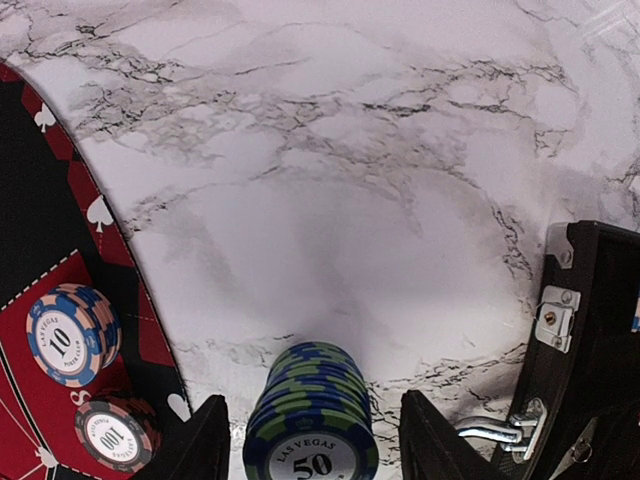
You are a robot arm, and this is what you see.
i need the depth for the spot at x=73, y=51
125mm
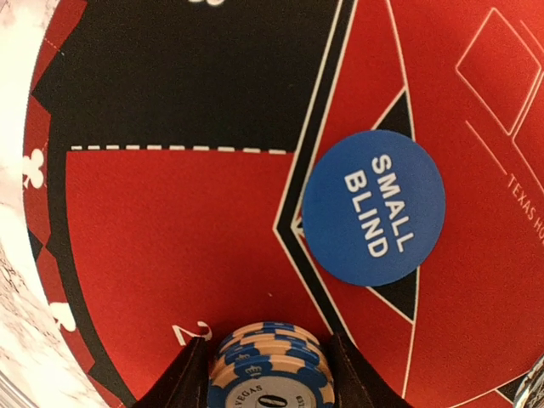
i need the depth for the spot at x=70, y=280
92mm
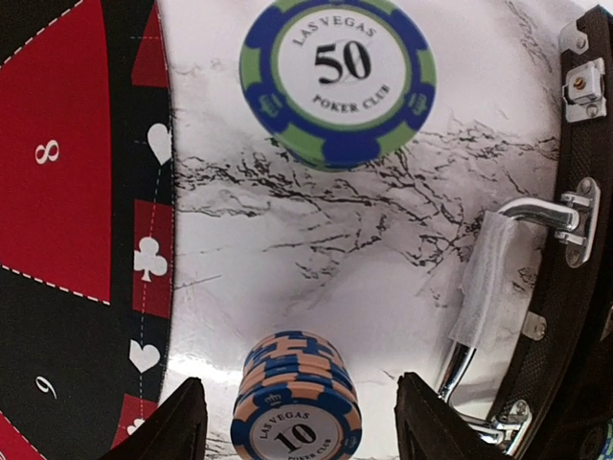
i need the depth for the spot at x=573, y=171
107mm
